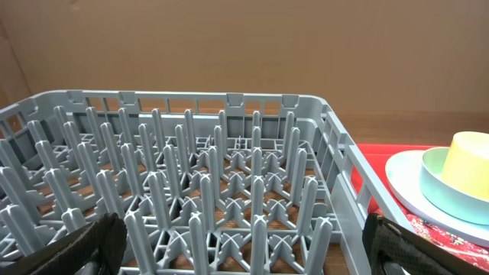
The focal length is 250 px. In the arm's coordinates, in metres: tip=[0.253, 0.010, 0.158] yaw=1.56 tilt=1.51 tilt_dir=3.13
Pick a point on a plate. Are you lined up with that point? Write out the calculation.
Plate: pixel (409, 183)
Going straight down, the gripper lands: below the picture
Offset right in the picture ≈ 0.239 m
Offset up in the picture ≈ 0.205 m
Picture right, in the arm's axes = (cos(yaw), sin(yaw)) = (cos(1.56), sin(1.56)) = (0.011, 1.000)
Picture up, in the arm's axes = (-sin(yaw), cos(yaw)) = (-1.000, 0.011)
Move = offset right × picture right + offset up × picture up = 0.239 × (0.011, 1.000) + 0.205 × (-1.000, 0.011) = (-0.202, 0.241) m
Goal = tip + move = (0.253, 0.010) + (-0.202, 0.241) = (0.051, 0.251) m
Length of the move = √((-0.202)² + 0.241²) = 0.314 m
Lined up (within 0.02 m)? 0.314 ≥ 0.02, so no
